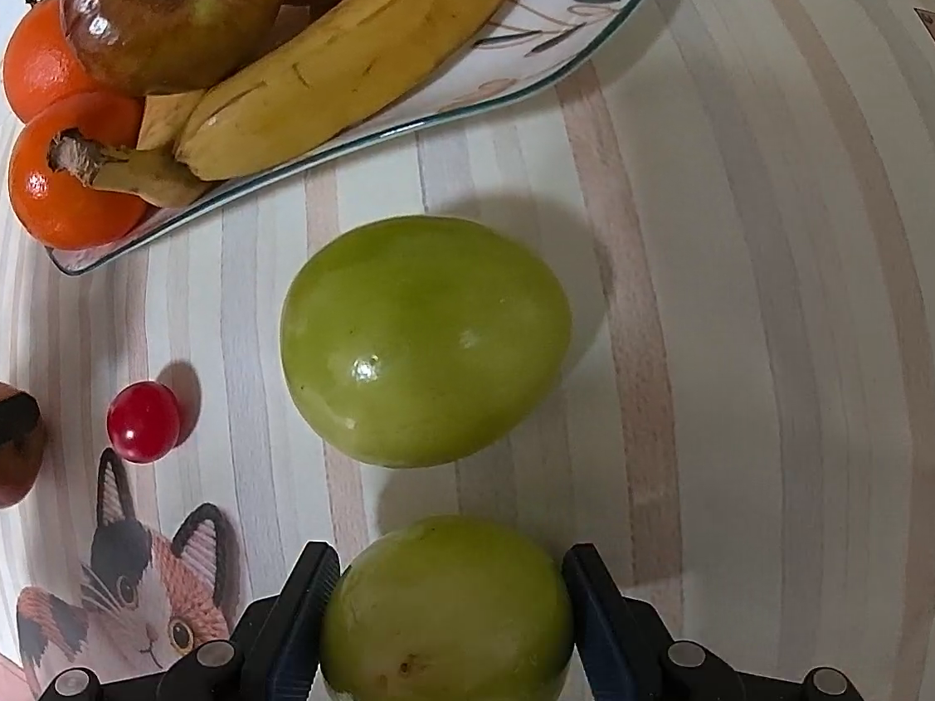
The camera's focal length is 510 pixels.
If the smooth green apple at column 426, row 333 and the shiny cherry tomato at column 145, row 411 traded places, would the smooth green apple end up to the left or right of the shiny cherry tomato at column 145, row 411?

Left

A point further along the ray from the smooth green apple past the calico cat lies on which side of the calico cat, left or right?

Left

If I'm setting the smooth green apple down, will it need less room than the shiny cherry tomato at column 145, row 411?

No

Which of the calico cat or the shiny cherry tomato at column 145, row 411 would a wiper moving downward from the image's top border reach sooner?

The shiny cherry tomato

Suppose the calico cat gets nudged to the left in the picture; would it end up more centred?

No

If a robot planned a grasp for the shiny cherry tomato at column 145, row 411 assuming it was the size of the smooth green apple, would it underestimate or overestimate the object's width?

Overestimate

